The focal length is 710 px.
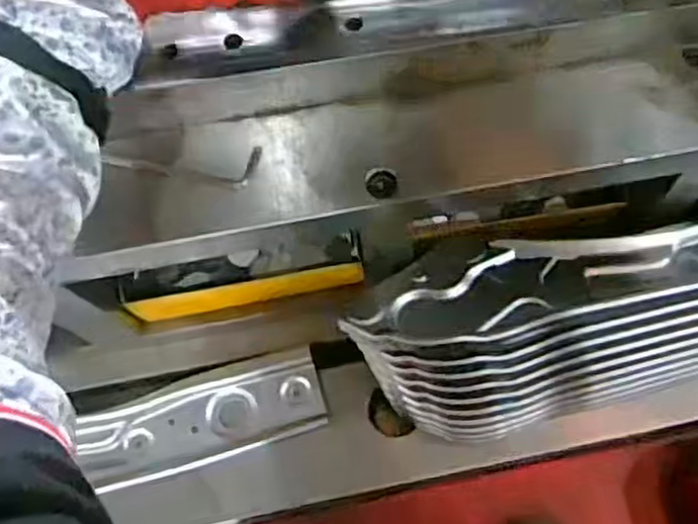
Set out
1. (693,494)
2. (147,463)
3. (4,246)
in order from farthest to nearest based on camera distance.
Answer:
(147,463) > (693,494) > (4,246)

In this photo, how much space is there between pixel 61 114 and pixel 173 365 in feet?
1.270

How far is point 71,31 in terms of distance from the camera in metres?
0.338

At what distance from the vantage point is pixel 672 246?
0.555m

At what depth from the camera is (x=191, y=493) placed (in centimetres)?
63.8

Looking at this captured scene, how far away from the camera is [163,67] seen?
453 millimetres

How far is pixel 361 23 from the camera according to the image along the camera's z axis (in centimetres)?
46.5

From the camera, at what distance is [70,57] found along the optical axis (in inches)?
13.44

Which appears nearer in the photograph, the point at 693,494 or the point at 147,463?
the point at 693,494

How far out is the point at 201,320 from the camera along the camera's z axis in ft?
2.136

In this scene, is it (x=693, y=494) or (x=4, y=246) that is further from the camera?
(x=693, y=494)

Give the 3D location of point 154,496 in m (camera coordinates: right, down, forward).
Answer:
(-0.164, 0.202, 0.633)

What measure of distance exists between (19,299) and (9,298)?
0.50 inches

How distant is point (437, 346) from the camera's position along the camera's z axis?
20.63 inches

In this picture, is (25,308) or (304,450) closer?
(25,308)

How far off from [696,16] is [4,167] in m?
0.446

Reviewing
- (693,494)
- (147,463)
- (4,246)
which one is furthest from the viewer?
(147,463)

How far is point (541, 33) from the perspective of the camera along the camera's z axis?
0.448 meters

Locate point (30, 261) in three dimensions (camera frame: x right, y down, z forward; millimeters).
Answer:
(-133, 0, 319)

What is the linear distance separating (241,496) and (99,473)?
12.0 centimetres

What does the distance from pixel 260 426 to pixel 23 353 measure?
37.1 centimetres

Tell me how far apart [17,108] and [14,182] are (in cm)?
3.2

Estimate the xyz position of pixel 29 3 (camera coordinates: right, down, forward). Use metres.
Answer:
(-0.137, -0.113, 0.329)
